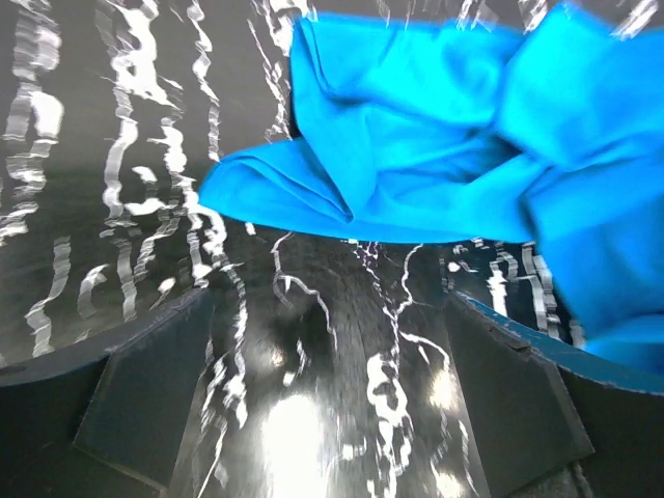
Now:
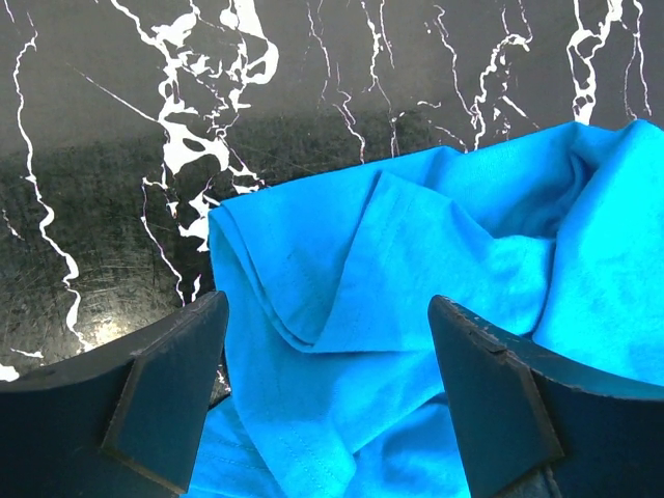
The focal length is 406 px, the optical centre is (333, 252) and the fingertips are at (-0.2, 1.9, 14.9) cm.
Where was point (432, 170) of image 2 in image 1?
[435, 34]
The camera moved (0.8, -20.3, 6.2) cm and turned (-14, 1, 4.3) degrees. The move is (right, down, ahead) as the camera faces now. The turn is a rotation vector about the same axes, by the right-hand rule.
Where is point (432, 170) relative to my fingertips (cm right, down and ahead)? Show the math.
Match in image 1: (435, 34)
Lens distortion: small
With the camera's turn undone = (435, 34) rotated by (14, -1, -4.3) degrees = (422, -124)
Shift in y = -124 - 170 = -294 px
Pixels from centre = -124 - 252 = -376 px
Depth = (focal length × move down - pixels from centre × move ahead) / shift = (406 × (-20.3) - (-376) × 6.2) / (-294) = (-8241.8 - (-2331.2)) / (-294) = -5910.6 / (-294) = 20.1 cm
Right of the camera = (x - centre x) × depth / focal length = (432 - 333) × 20.1 / 406 = 4.9 cm
Down from the camera = (y - centre y) × depth / focal length = (170 - 252) × 20.1 / 406 = -4.1 cm
From the fingertips = (right, down, depth) - fingertips = (4.9, -4.1, 20.1) - (-0.2, 1.9, 14.9) = (5.1, -6.0, 5.2) cm
Is that point where the fingertips would close? no
